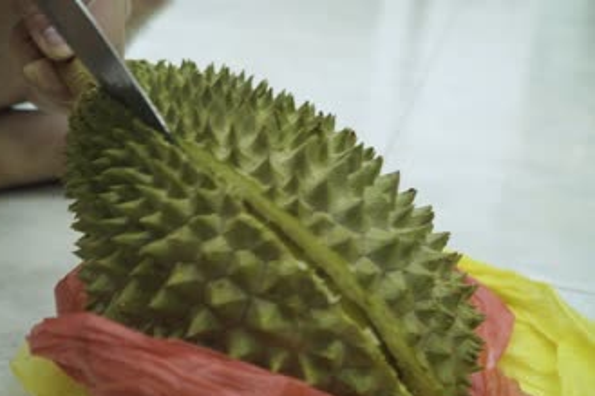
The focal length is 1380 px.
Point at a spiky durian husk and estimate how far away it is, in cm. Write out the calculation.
Position in the image: (268, 241)
Edge pixels: (73, 122), (474, 367)
Size in pixels = sqrt((474 - 73)**2 + (367 - 122)**2) = 470 px
Real size ~ 24.0 cm
Depth = focal length * real size / size in pixels = 1380 * 24.0 / 470 = 70.5 cm
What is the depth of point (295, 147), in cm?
72.5
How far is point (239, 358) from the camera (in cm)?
69.3
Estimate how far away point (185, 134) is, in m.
0.739
